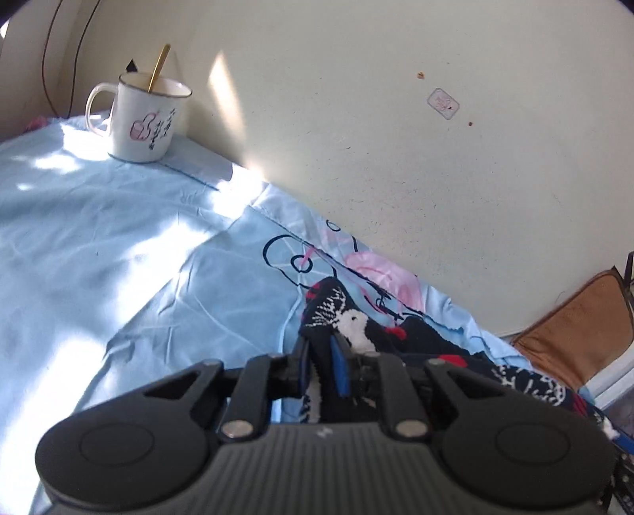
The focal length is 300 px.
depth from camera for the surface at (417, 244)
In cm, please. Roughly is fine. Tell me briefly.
Roughly 37 centimeters from the viewpoint.
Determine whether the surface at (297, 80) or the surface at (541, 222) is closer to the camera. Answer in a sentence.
Pretty sure it's the surface at (297, 80).
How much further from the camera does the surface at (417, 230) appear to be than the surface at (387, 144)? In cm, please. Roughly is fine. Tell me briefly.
Roughly 6 centimeters farther from the camera.
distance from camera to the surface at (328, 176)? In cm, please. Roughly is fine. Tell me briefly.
Approximately 34 centimeters.
